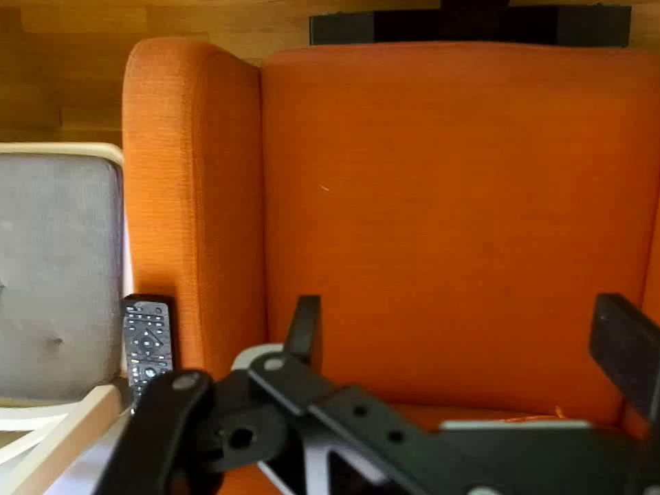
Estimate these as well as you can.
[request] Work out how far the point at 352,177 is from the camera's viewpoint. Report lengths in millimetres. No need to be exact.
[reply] ~723 mm
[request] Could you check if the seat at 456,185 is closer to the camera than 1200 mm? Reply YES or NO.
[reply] YES
